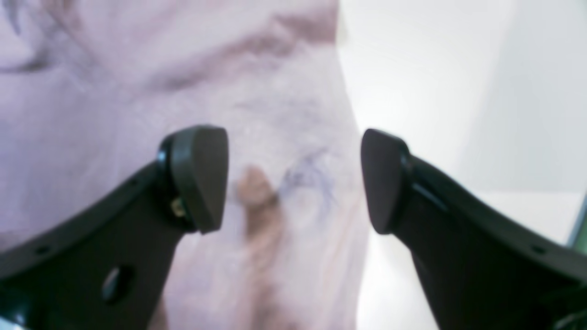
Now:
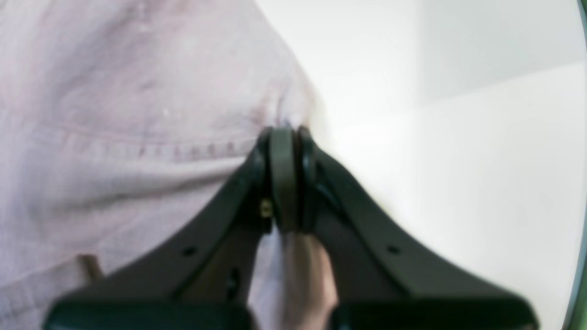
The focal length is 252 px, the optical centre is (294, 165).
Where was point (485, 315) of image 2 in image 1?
on the gripper
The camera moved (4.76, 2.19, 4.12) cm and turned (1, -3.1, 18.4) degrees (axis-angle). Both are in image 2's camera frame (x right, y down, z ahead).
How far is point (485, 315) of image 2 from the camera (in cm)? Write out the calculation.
In image 1: it moves with the camera, so can't triangulate
Estimated depth: about 3.7 cm
